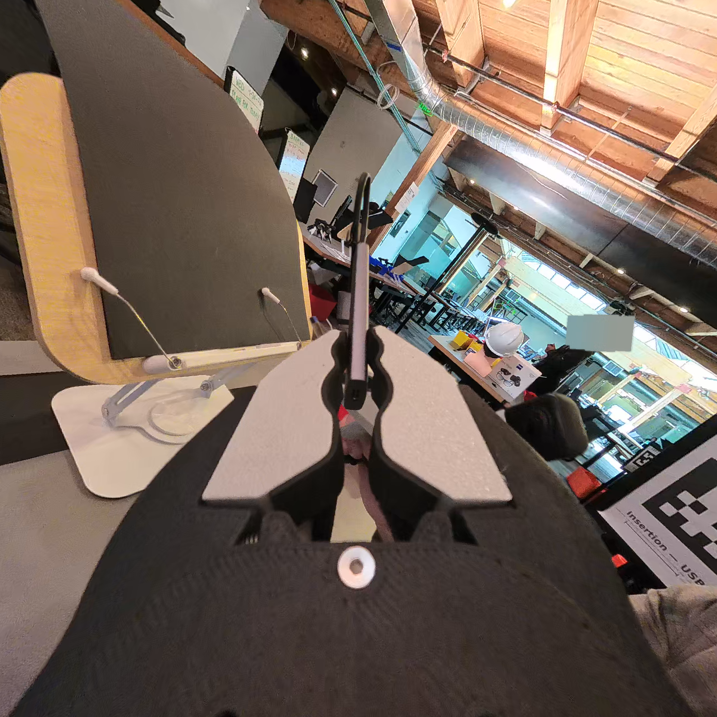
Question: Looking from the camera, how much further away is the black-and-white marker near (675, 515) than the grey hub near (360, 310) in centimeters? No need to be exact. Just the number.
Answer: 43

Question: Is the grey worktop near (46, 543) more distant from the camera than 51 centimetres?
Answer: Nope

Question: How far from the camera would you say the white stand near (127, 434) is in centimeters? No need to be exact. Just the number.
Answer: 38

Question: Which would the camera see as farther away: pixel (390, 324) or pixel (24, 453)?
Answer: pixel (390, 324)

Question: Straight-line distance, the black-and-white marker near (675, 515) to pixel (395, 328) in centimeters? No need to be exact. Just the number.
Answer: 441

Question: If you stretched a string from pixel (322, 280) straight to the grey hub near (360, 310), how long would it be in centimeters? No need to be exact. Just the number.
Answer: 392

